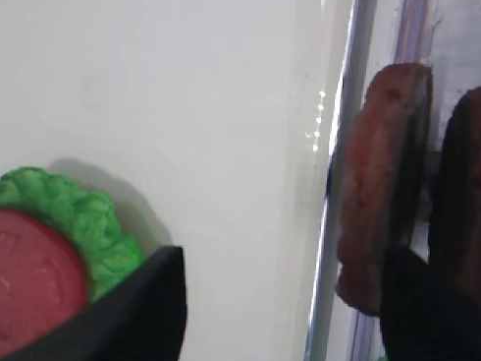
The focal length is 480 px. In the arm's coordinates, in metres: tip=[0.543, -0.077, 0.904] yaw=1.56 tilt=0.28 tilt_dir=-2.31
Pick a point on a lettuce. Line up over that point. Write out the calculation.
Lettuce: at (81, 213)
Going straight down, the gripper lands at: (332, 185)
Gap right in the picture: about -0.121 m
Gap up in the picture: about -0.015 m
Picture right, in the arm's axes = (cos(yaw), sin(yaw)) = (cos(1.56), sin(1.56)) = (0.011, 1.000)
Picture up, in the arm's axes = (-sin(yaw), cos(yaw)) = (-1.000, 0.011)
Move = gap right * picture right + gap up * picture up = -0.121 * (0.011, 1.000) + (-0.015) * (-1.000, 0.011) = (0.014, -0.121) m
Target = tip + move = (0.543, -0.077) + (0.014, -0.121) = (0.557, -0.198) m
Distance to move = sqrt(0.014^2 + (-0.121)^2) = 0.122 m
Lined up to begin with (within 0.02 m)? 0.122 >= 0.02, so no
